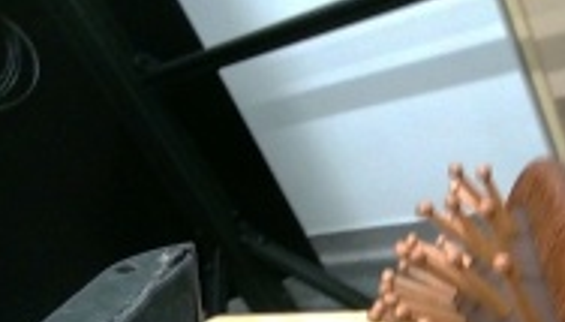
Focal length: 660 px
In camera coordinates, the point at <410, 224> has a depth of 1.7 meters.
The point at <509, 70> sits 1.3 meters from the camera.
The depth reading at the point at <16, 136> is 1.4 meters.
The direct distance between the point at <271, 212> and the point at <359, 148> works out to 0.3 meters.
